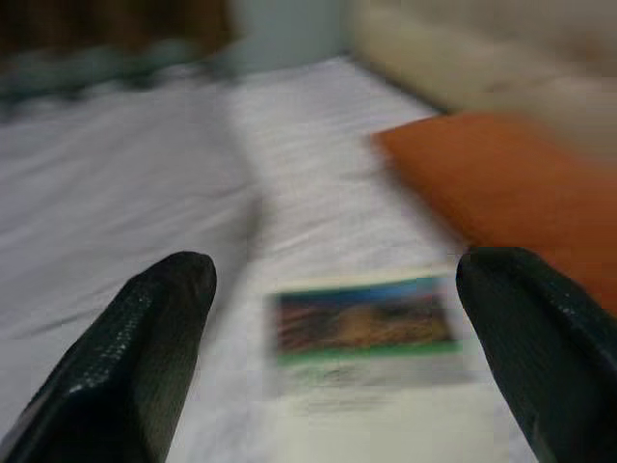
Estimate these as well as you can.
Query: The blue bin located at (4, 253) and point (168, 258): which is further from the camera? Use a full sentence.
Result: I can't answer that: there isn't a blue bin in the photo.
